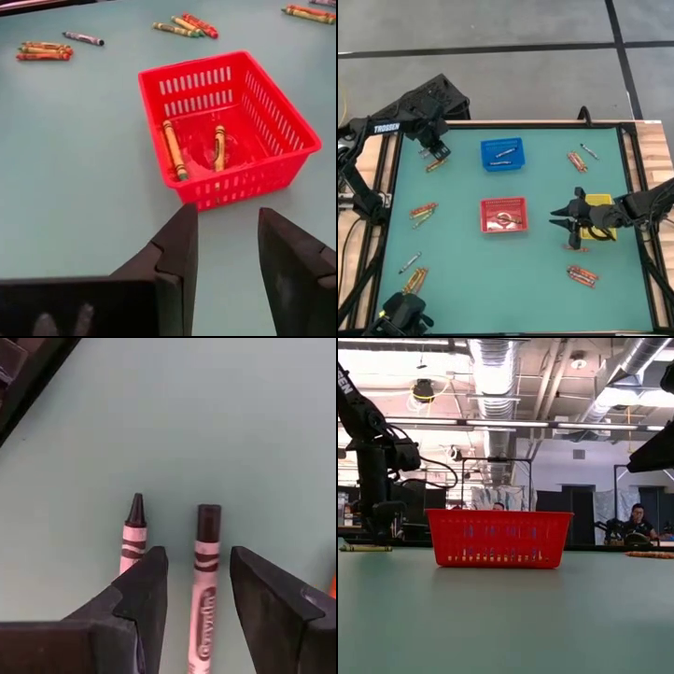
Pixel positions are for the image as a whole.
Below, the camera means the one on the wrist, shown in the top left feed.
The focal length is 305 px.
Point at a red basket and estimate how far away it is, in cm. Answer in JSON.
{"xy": [225, 121], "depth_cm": 32.2}
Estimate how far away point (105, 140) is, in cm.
32.1
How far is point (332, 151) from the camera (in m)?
0.28
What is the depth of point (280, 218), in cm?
9.4
